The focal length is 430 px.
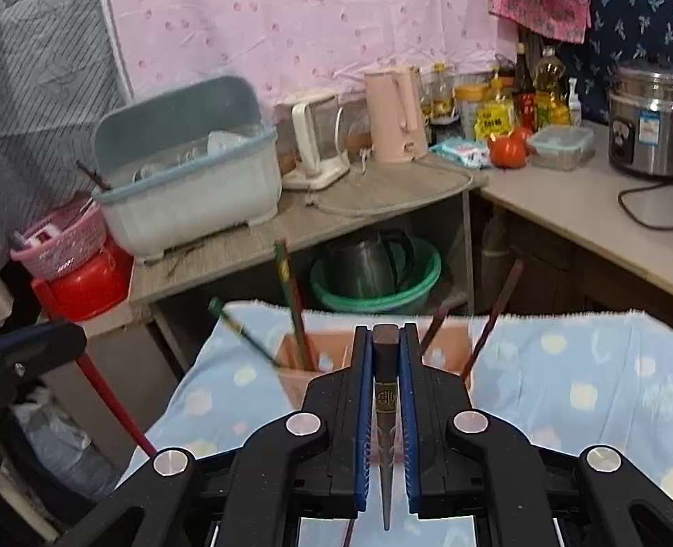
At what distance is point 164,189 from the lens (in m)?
0.778

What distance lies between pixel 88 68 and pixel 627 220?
1231 mm

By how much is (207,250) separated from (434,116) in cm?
75.6

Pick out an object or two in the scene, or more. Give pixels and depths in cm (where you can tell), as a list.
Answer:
- dark brown chopstick [384, 344]
- spotty blue cloth [592, 393]: 42.0 cm

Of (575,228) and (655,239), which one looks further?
(575,228)

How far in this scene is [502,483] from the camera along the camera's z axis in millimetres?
61

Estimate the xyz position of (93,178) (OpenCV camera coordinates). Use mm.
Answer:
(-492, -177, 747)

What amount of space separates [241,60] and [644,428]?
3.519 feet

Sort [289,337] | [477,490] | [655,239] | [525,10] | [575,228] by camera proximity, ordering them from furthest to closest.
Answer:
[525,10]
[575,228]
[655,239]
[289,337]
[477,490]

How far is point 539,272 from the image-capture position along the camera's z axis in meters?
1.007

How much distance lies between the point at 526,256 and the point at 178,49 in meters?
1.029

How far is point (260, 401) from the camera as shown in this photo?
0.556 metres

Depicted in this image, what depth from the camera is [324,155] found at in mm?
1026

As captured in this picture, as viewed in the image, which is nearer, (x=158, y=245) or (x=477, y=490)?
(x=477, y=490)

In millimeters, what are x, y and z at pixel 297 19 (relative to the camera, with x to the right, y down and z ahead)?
(-114, -636, 949)

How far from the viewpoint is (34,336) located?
0.500 ft

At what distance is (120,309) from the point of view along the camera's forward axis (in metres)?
0.878

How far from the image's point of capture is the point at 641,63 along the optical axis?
714mm
